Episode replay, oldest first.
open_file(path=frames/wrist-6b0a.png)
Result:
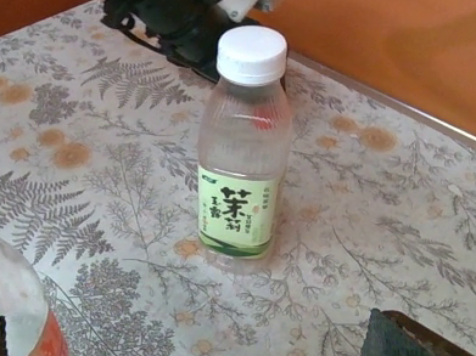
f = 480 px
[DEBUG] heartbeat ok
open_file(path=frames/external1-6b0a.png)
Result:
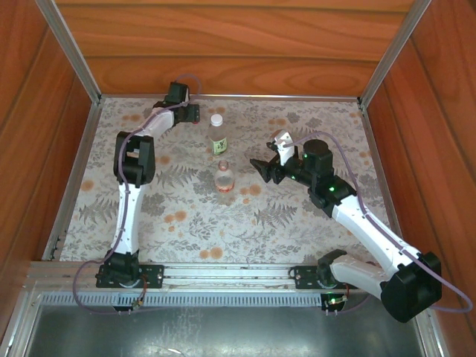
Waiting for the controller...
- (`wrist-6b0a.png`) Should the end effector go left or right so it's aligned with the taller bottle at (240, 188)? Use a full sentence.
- Horizontally, the taller bottle at (240, 188) is offset from the gripper to the right.
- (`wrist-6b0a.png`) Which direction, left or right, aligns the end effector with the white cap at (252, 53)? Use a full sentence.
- Measured against the claw, the white cap at (252, 53) lies right.
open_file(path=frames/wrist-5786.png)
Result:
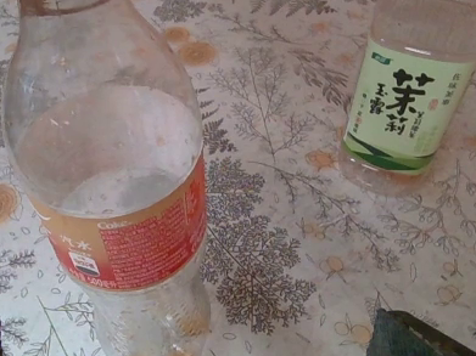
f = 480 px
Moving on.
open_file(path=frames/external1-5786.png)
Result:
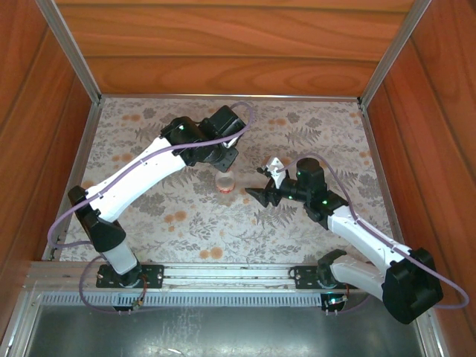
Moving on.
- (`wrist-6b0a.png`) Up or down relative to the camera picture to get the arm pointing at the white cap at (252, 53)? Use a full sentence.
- Pointing the TCP at the white cap at (252, 53) means moving it in the image up.
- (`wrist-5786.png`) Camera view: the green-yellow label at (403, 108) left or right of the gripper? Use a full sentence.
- To line up with the green-yellow label at (403, 108), the gripper must shift right.
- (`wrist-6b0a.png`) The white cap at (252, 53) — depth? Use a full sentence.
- The z-distance from the camera to the white cap at (252, 53) is 26.4 centimeters.
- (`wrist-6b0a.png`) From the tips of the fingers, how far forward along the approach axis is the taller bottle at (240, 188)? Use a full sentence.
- The approach depth from the fingertips to the taller bottle at (240, 188) is about 21.1 centimeters.
